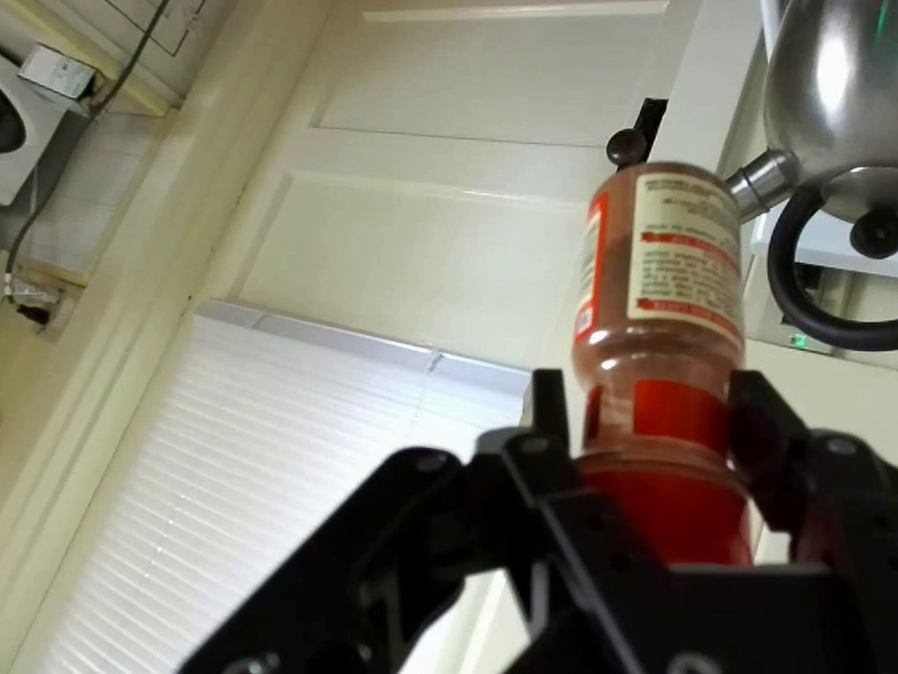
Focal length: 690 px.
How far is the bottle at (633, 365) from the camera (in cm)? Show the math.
Real size ≈ 3.9 cm
Edge pixels: (574, 368), (740, 362)
Apparent size = √((740 - 574)² + (368 - 362)²) = 166 px
Distance = focal length × real size / apparent size = 690 × 3.9 / 166 = 16.2 cm
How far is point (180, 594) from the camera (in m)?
1.04
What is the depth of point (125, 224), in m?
1.30
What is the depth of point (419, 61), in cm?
131.3
